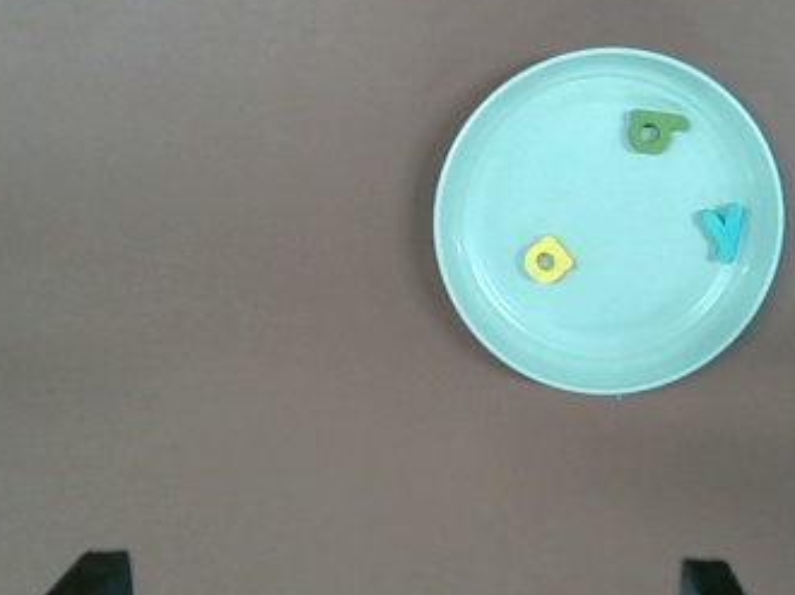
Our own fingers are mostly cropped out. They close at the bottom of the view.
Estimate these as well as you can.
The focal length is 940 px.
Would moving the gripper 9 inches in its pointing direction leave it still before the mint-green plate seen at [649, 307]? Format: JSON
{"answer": true}

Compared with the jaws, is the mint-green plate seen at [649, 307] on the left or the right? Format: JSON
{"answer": "right"}

